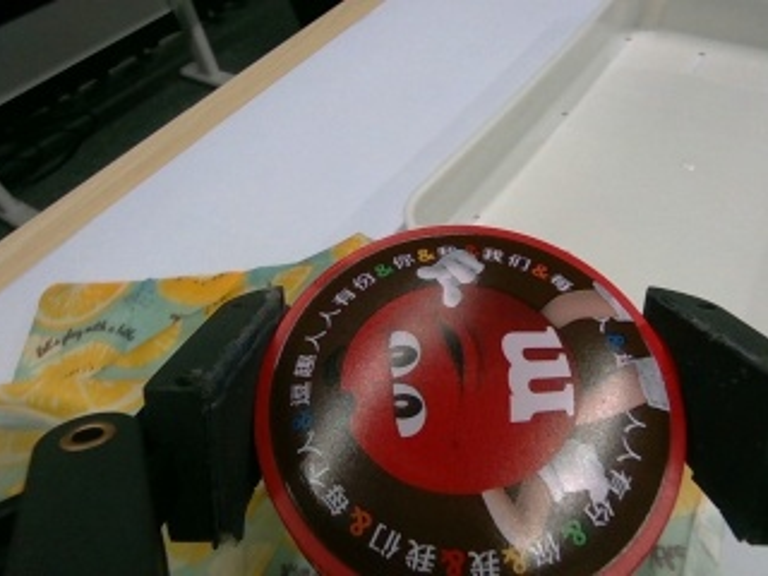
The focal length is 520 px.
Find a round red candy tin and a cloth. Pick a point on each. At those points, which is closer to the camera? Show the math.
Round red candy tin: at (469, 418), depth ≈ 7.4 cm
Cloth: at (111, 327), depth ≈ 25.4 cm
Compare the depths: 7.4 < 25.4
Closer to the camera: round red candy tin
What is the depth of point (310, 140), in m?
0.365
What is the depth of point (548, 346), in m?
0.080
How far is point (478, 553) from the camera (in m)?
0.066
